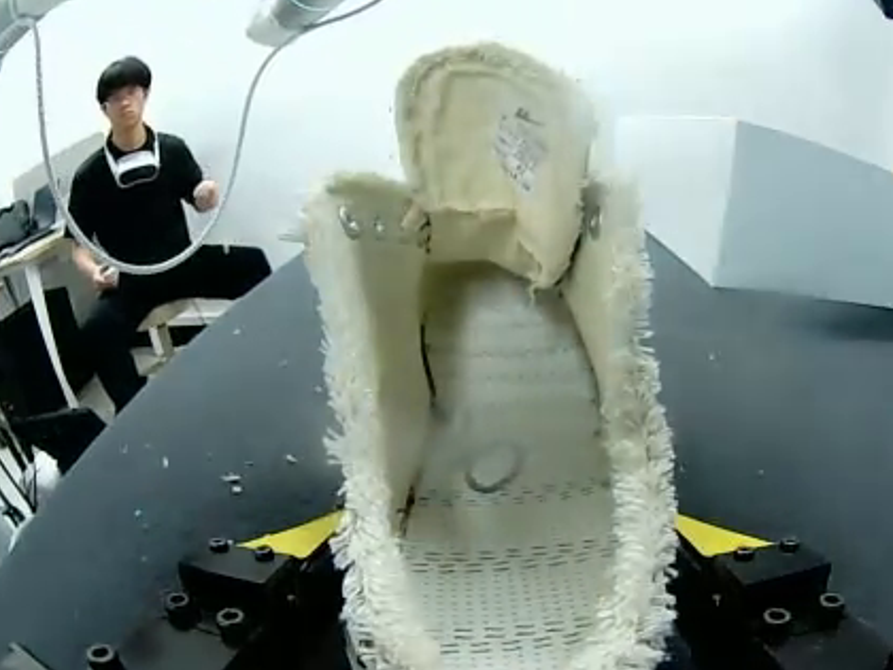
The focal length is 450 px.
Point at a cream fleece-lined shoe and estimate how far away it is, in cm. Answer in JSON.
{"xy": [500, 443], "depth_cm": 15.8}
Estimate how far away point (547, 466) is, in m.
0.15
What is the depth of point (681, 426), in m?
0.18
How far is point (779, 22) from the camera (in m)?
1.06
